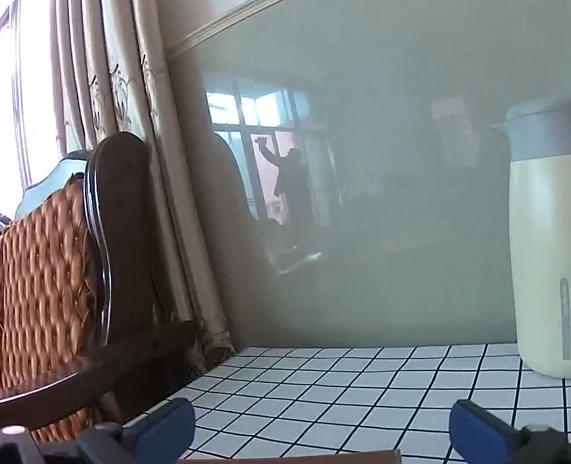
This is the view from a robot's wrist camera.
### How far is the surface at [544, 338] from me, looking through this camera (mm)? Roughly is fine. Leave out the unit.
351

### Find the distance between the surface at [386, 183] and the surface at [544, 338]. (Unit: mm) Roughly is fine. Leave out the unit.
293

### How far from the surface at [223, 18] is the surface at [531, 158] (mm)? Roughly is fine. Leave out the unit.
559

### Is the camera more than 800 mm away from the surface at [531, 158]? Answer yes or no.
No.

### The surface at [223, 18] — depth (mm)? Roughly is fine. Leave out the unit.
682

### Q: distance between the surface at [206, 108] and the surface at [192, 157] (mm)? Roughly is fine. Leave out the unit.
91

### is the camera less than 400 mm away from the surface at [206, 108]
Answer yes or no.
No.

### How far away does the surface at [386, 183] sit from the point where this was shot (mm)? Roughly is fine. Leave out the unit.
566

